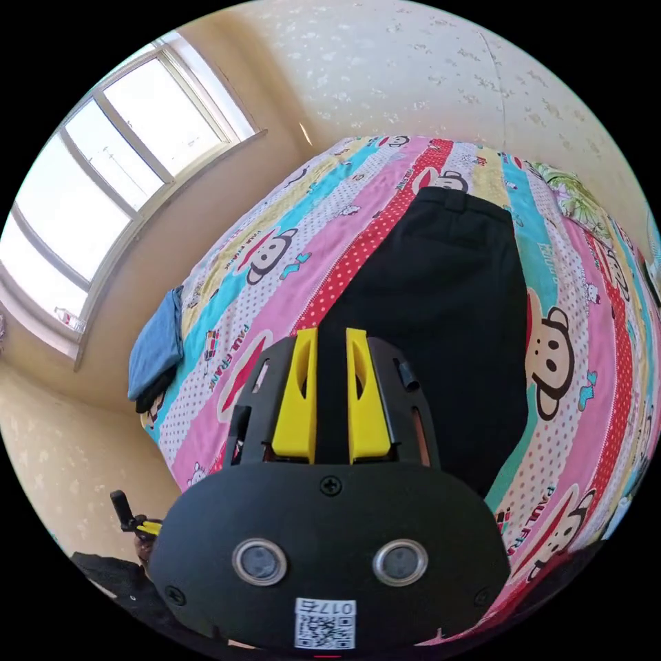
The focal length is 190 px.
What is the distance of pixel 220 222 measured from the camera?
930 millimetres

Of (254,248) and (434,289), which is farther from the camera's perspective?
(254,248)

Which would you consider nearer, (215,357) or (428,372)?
(428,372)

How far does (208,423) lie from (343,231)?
518 mm

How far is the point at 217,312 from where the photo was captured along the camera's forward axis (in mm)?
453

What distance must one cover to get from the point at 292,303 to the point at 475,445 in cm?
38.4

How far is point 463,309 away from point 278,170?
1.407m

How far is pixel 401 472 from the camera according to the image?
0.151 feet

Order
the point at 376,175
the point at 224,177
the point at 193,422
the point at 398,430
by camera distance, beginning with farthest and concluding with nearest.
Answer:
the point at 224,177
the point at 376,175
the point at 193,422
the point at 398,430

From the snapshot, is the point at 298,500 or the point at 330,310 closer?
the point at 298,500

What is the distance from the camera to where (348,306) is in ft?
1.060

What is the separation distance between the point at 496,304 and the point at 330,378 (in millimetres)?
278

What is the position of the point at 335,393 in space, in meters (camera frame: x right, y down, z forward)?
(0.007, 0.082, 0.270)

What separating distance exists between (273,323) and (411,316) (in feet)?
0.841

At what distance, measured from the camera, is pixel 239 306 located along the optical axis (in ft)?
1.425

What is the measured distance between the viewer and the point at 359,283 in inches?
13.19

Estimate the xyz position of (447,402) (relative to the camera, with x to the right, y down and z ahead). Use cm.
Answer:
(14.9, 8.4, 21.1)

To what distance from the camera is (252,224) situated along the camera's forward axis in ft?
1.957

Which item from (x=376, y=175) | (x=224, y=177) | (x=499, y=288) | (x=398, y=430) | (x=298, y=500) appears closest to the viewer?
(x=298, y=500)

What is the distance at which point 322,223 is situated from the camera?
0.459 m

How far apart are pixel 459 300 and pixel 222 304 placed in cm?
52.3

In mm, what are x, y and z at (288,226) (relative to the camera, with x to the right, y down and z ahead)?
(-127, -328, 513)

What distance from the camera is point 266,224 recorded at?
56.9cm
